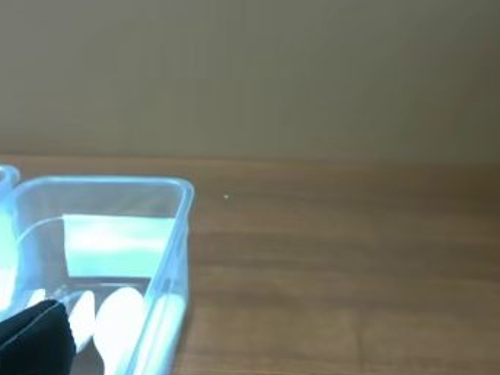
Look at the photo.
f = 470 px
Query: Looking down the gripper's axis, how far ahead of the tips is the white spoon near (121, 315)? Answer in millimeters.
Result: around 192 millimeters
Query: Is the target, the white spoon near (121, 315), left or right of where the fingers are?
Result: left
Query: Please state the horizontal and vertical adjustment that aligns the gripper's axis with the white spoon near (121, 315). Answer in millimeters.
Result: 133 millimeters left, 181 millimeters down
